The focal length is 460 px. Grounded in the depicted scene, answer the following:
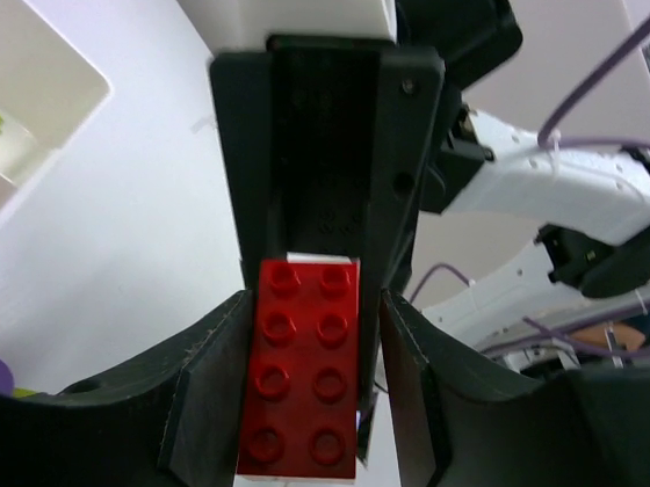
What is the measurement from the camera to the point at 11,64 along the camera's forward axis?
0.368m

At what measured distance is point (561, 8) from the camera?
65.1cm

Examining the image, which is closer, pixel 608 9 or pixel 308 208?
pixel 308 208

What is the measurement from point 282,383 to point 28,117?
395 millimetres

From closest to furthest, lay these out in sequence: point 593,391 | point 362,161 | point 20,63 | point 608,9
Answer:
point 593,391 < point 362,161 < point 20,63 < point 608,9

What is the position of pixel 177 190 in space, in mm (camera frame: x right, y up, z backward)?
(-172, 62, -534)

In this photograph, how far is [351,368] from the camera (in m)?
0.129

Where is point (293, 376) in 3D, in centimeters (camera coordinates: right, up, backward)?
(-0.9, -3.7, -12.8)

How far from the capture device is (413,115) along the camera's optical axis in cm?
15.6

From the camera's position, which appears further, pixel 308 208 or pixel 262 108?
pixel 308 208

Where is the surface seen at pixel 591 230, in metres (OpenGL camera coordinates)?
(0.219, 0.011, -0.366)

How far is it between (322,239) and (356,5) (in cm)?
9.9

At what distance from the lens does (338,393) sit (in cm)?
12.1

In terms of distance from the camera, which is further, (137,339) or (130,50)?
(130,50)

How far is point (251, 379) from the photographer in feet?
0.421

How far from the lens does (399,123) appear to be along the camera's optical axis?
15.7 centimetres

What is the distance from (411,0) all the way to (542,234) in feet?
1.038

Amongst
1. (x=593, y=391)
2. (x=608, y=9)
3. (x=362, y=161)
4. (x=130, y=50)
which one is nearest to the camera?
(x=593, y=391)

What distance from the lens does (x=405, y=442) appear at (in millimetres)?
100

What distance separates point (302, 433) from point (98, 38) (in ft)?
1.832

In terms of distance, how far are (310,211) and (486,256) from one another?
0.719 metres

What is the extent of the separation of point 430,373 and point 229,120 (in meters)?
0.121

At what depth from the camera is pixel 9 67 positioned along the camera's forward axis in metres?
0.370
